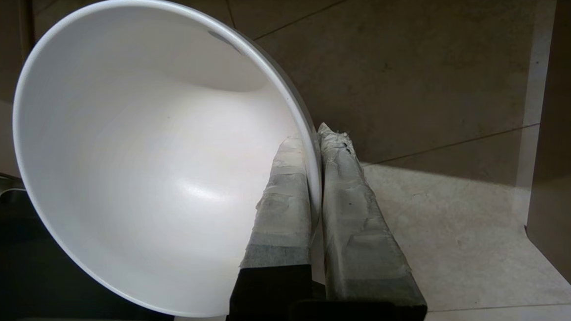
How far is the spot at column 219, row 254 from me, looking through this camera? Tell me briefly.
Close to 14.8 cm.
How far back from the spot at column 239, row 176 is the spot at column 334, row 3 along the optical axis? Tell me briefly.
Looks like 48.3 cm.
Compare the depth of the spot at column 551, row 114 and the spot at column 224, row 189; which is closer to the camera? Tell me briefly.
That's the spot at column 224, row 189.
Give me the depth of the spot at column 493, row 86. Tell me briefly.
About 56.9 cm.
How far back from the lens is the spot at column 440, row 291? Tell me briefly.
Roughly 66.2 cm.
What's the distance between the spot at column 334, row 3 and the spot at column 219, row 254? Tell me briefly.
Somewhere around 62.8 cm.
